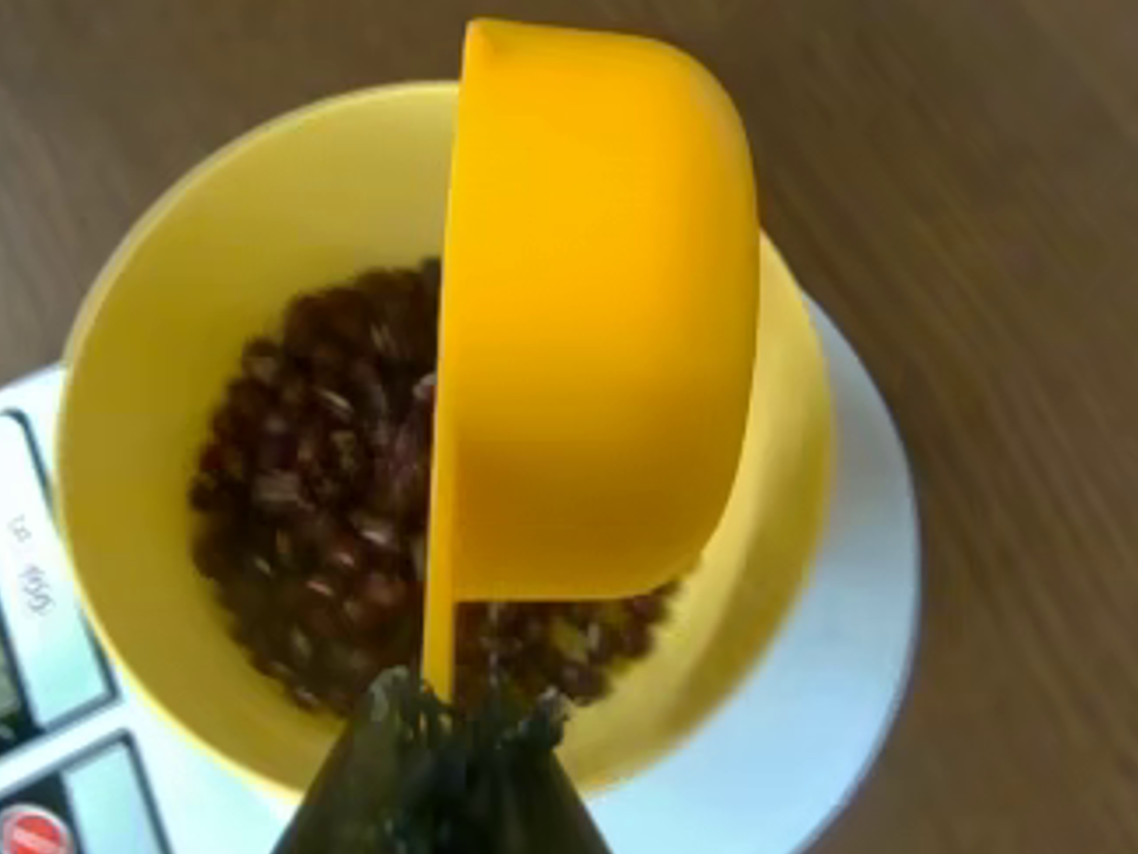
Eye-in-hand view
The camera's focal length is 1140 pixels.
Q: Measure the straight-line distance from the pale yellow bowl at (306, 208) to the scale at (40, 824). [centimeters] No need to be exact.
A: approx. 13 cm
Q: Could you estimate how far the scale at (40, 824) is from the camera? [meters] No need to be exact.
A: approx. 0.21 m
